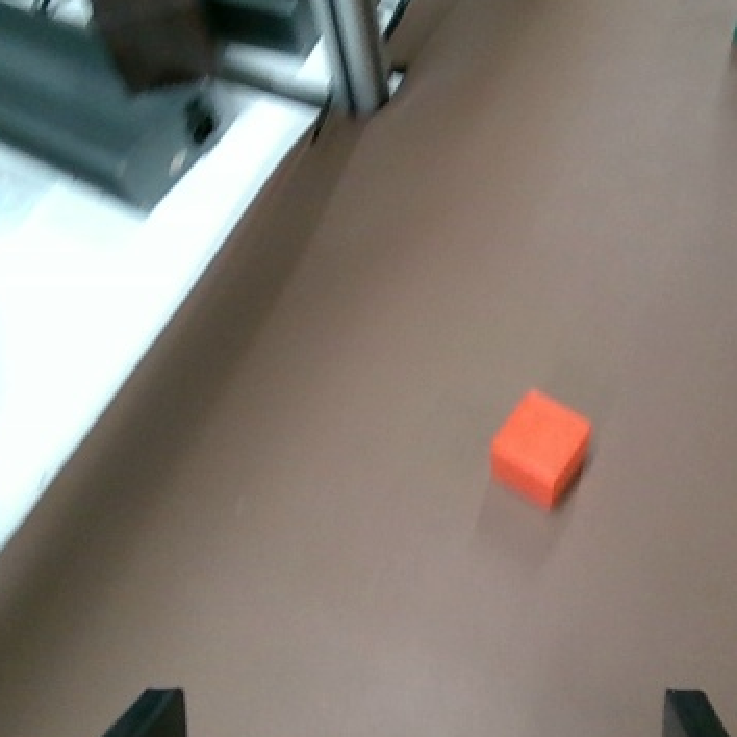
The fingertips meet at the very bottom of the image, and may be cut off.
Q: To center the orange block on the gripper's axis, what sideways and vertical motion is required?
A: Move 5.0 centimetres right and 0.1 centimetres up.
Q: How far must the jaws travel forward to reach the level of the orange block?
A: Estimated 37.0 centimetres.
